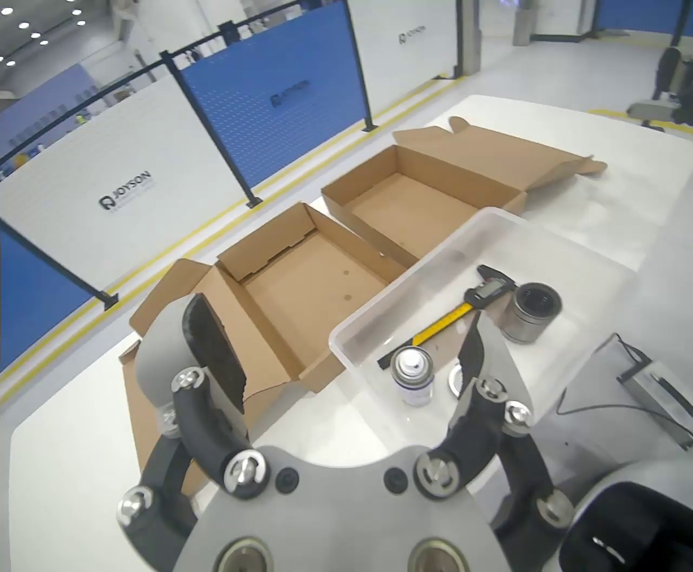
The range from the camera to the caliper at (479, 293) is 37.2 centimetres.
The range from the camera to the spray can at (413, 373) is 24.9 centimetres.
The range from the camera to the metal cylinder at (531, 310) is 28.9 centimetres.
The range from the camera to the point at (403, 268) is 37.8 centimetres.
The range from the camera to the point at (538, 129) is 59.5 centimetres.
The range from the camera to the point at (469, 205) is 50.3 centimetres.
